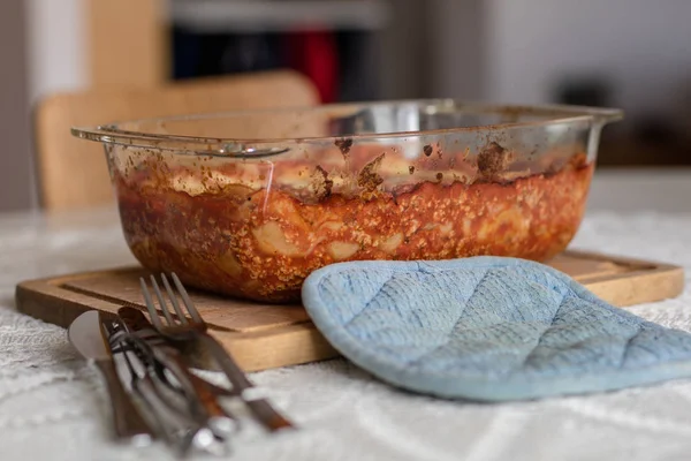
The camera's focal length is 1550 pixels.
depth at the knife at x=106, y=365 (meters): 0.799
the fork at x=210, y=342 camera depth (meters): 0.820
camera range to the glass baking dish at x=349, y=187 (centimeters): 92.9
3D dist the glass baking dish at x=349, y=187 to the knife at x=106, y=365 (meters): 0.204
